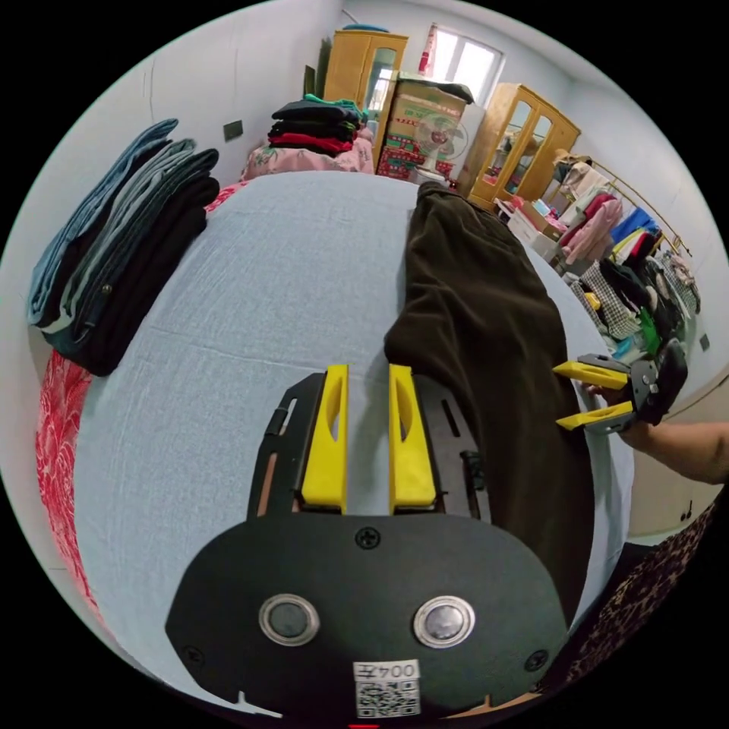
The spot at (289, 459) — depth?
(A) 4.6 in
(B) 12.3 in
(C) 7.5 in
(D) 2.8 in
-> (D)
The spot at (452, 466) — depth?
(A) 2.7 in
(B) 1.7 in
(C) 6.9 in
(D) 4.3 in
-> (A)
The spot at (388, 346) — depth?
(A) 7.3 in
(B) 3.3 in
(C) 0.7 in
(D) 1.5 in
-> (A)
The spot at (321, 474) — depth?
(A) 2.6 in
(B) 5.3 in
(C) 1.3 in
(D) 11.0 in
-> (A)
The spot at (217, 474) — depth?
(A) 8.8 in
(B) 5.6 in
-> (B)
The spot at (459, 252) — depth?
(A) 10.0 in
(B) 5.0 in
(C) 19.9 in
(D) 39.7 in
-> (A)
